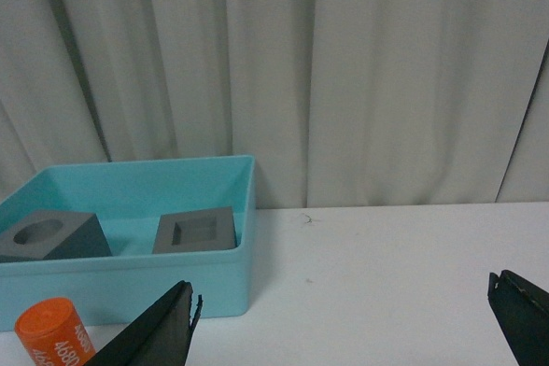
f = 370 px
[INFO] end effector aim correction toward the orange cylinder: 0.220 metres left, then 0.186 metres down
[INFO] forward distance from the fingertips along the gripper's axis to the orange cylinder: 0.140 metres
